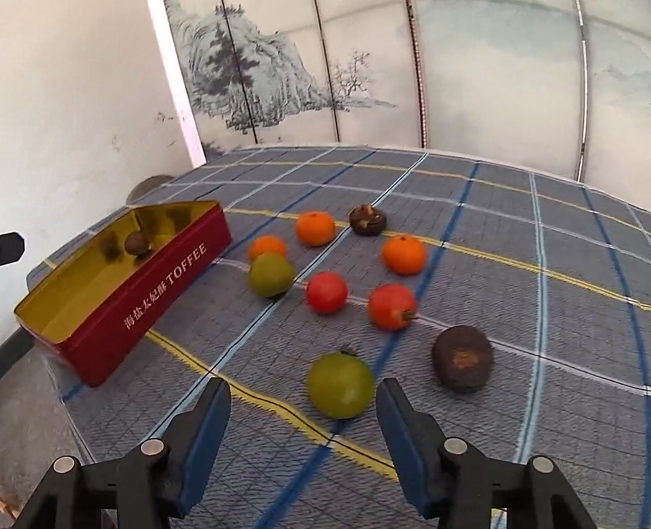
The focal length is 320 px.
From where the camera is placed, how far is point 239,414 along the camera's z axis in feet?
0.56

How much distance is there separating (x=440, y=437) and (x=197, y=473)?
0.07 m

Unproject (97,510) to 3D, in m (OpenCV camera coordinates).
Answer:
(-0.056, 0.059, 0.045)

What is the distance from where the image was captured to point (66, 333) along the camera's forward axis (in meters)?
0.26

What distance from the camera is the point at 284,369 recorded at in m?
0.20

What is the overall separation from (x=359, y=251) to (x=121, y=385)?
24.2 centimetres

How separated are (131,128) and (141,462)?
1970 millimetres

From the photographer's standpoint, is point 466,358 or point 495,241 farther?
point 495,241

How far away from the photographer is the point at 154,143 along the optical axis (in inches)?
63.94

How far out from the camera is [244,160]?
70.2 cm

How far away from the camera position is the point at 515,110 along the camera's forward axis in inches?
27.12

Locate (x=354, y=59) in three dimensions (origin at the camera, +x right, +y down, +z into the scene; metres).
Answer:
(0.120, -0.759, 0.987)

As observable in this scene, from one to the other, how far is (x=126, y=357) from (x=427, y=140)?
96.4cm

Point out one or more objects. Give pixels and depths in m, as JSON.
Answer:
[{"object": "brown fruit", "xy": [462, 358], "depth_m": 0.159}, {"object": "tablecloth", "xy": [537, 272], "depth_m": 0.246}, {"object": "green fruit", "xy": [339, 384], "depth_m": 0.152}]

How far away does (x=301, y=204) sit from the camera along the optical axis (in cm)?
42.1

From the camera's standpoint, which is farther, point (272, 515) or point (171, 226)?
point (171, 226)

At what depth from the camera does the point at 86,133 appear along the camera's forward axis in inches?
49.17

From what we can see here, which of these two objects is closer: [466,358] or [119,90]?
[466,358]
